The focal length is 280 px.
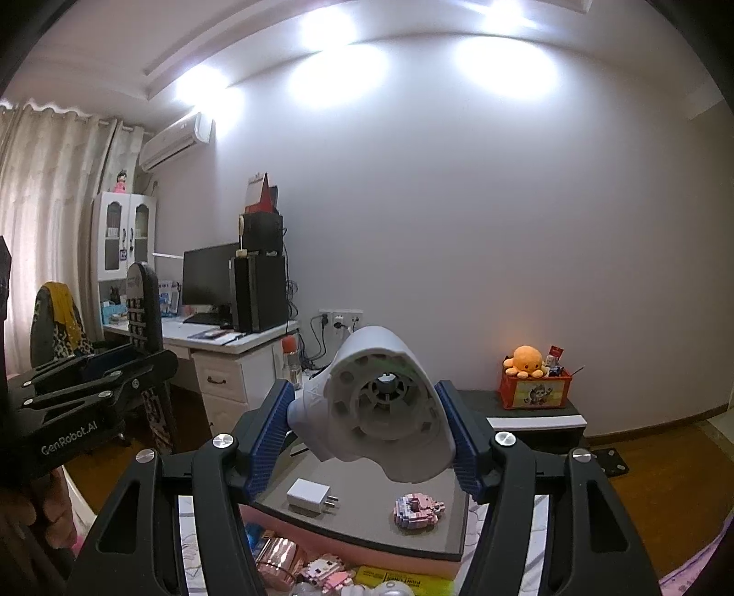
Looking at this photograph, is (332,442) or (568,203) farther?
(568,203)

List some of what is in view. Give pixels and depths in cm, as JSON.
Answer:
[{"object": "white plastic housing", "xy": [376, 407], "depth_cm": 9.2}, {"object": "white charger", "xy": [309, 496], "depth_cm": 30.4}]

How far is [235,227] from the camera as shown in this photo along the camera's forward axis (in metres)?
1.589

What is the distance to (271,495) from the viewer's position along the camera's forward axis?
32.3 cm

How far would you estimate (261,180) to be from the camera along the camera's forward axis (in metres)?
1.234

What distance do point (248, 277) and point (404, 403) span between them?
4.138ft

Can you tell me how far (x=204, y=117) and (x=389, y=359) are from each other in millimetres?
2330

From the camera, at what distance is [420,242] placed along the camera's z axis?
4.279 feet

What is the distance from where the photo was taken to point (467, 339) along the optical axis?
4.305 ft

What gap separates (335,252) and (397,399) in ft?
4.567

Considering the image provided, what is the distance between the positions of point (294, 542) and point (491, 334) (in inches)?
50.23

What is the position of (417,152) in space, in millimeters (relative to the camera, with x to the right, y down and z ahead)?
(280, -810, 1233)

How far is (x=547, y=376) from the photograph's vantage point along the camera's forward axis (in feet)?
3.448

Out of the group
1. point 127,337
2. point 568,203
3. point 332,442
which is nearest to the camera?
point 332,442

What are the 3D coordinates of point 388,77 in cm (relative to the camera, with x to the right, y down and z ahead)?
(15.4, -134.6, 118.7)

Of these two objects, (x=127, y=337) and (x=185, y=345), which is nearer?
(x=185, y=345)

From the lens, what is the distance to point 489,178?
116.0 centimetres

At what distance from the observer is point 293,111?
4.501ft
